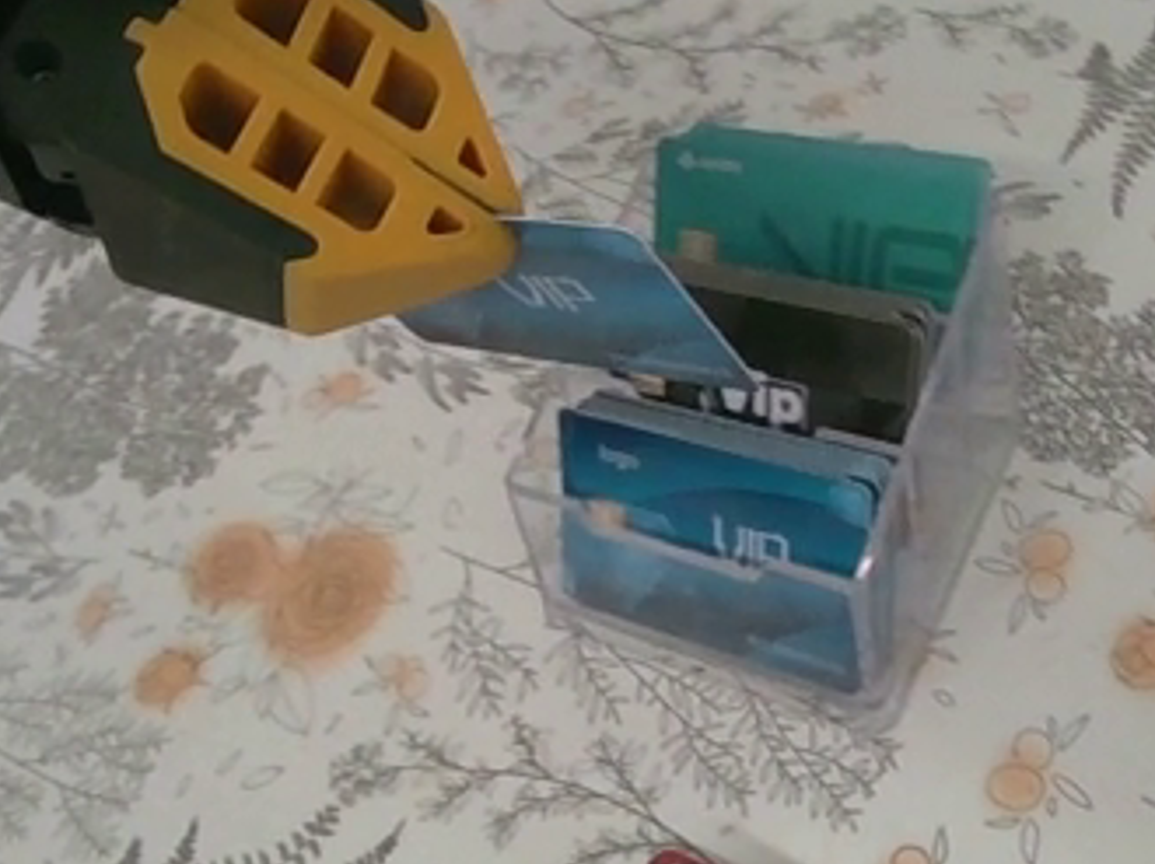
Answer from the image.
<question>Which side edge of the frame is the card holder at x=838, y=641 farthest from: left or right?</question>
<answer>left</answer>
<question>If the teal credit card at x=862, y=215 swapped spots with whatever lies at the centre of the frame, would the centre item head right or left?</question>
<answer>right</answer>
